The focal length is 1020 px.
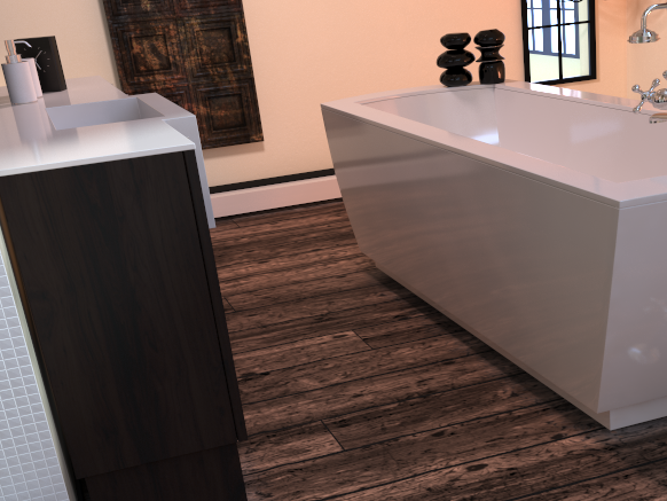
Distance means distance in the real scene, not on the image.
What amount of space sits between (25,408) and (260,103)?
12.0 feet

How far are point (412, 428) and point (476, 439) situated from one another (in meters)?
0.19

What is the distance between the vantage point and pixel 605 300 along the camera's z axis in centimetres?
217

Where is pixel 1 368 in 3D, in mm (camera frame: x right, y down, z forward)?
(-557, 200, 1740)

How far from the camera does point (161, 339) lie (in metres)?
2.07

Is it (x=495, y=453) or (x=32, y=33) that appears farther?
(x=32, y=33)

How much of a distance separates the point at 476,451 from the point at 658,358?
0.50m

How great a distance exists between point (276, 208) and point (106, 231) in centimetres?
333

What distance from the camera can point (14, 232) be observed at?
193 cm

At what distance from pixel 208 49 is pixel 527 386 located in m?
2.89

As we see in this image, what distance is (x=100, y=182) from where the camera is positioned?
195 centimetres

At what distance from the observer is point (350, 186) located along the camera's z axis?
3834 mm

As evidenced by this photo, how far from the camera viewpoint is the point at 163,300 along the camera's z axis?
2.05 meters

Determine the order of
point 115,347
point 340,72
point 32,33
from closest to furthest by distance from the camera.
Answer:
point 115,347 → point 32,33 → point 340,72

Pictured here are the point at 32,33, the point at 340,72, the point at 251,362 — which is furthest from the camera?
the point at 340,72

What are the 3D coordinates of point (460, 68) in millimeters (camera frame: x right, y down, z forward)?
(504, -720, 4070)

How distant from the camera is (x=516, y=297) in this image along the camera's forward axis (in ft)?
8.61

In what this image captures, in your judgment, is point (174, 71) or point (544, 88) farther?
point (174, 71)

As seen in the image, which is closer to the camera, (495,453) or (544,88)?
(495,453)

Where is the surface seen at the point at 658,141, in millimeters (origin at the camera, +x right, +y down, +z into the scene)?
(987, -331, 3062)

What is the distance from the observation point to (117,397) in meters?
2.08

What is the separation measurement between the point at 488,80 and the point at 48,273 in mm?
2479

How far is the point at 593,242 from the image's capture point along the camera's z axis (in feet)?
7.09
